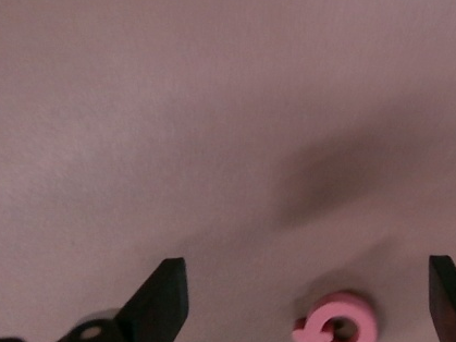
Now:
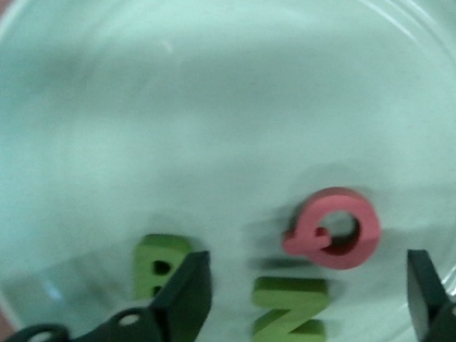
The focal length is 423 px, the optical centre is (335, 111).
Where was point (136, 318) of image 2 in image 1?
on the gripper
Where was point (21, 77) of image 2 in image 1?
out of view
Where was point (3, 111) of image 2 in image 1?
out of view
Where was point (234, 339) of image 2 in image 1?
out of view
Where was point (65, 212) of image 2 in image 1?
out of view
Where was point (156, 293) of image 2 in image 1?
on the gripper
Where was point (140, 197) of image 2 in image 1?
out of view
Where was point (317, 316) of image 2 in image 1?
out of view
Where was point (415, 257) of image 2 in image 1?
on the gripper
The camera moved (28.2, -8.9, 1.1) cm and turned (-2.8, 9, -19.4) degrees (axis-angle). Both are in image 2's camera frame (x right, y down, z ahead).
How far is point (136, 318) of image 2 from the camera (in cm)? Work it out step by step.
Match in image 1: it moves with the camera, so can't triangulate
Depth ≈ 10.8 cm
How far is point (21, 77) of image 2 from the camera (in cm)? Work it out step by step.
Match in image 1: out of view, so can't triangulate
Depth ≈ 14.1 cm
